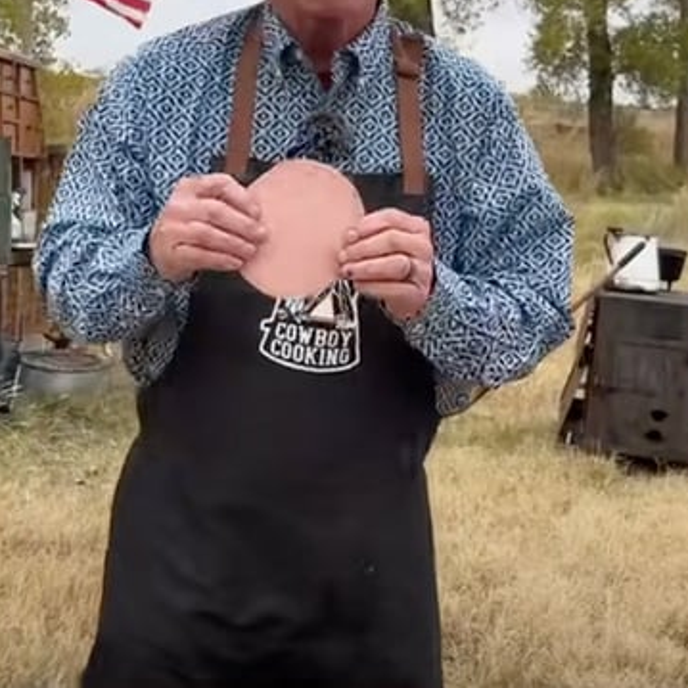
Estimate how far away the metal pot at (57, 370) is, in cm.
653.5
